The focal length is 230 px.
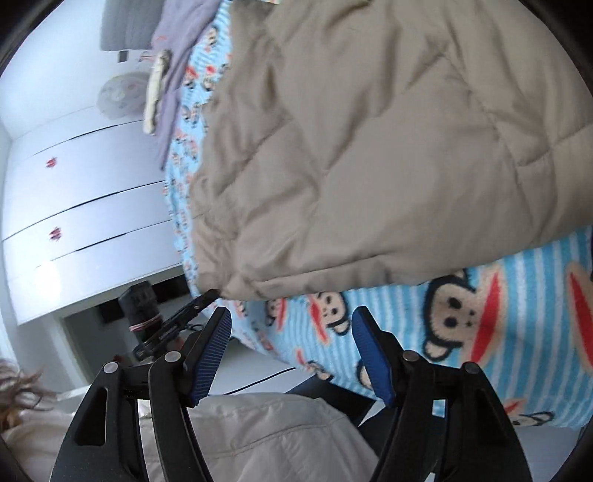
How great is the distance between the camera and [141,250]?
1591 mm

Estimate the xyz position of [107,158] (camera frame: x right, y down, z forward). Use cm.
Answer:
(-163.3, -84.4, 141.8)

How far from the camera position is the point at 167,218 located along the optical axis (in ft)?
5.702

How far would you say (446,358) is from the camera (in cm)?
12.5

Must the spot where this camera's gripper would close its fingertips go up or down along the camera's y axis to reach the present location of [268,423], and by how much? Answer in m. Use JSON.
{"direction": "down", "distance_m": 0.197}

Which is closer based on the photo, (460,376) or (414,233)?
(460,376)

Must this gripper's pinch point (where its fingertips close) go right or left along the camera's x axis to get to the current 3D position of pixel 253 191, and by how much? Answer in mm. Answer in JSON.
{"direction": "left", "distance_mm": 45}

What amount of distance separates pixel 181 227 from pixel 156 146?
1.613 feet

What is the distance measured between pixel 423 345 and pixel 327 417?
22.8 centimetres

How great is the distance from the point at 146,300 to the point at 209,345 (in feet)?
1.001

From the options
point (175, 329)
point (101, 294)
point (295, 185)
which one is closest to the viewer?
point (295, 185)

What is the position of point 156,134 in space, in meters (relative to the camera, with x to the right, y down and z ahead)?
(-0.667, -0.593, 0.886)

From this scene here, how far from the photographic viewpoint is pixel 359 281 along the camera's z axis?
0.546ft

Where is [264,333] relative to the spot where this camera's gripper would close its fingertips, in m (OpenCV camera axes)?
(-0.049, 0.110, 0.268)

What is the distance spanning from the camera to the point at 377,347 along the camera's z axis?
78mm

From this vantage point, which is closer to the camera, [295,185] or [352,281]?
[352,281]

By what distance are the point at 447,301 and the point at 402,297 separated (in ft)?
0.135

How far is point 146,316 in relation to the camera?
286 mm

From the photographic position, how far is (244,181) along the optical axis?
0.285 metres

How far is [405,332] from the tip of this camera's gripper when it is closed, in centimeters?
10.1

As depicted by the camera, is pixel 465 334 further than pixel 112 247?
No

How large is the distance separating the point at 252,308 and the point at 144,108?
242.0cm

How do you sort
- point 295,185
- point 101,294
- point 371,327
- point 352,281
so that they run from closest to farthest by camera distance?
point 371,327 → point 352,281 → point 295,185 → point 101,294

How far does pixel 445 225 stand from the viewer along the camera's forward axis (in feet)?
0.315

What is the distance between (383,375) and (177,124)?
0.900m

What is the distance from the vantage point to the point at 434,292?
14.0 cm

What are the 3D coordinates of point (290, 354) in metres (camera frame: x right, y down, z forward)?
(-0.001, 0.165, 0.346)
